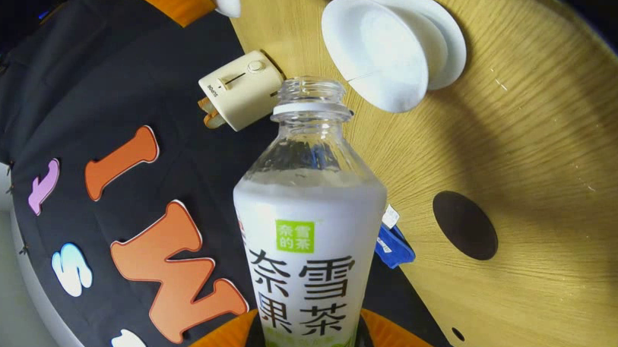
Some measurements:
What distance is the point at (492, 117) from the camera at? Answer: About 12.8 centimetres.
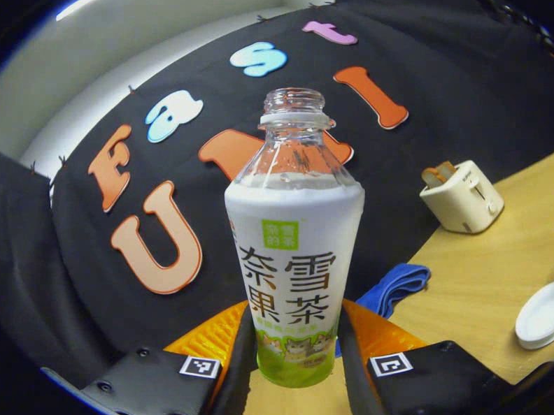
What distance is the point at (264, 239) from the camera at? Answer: About 7.9 centimetres.
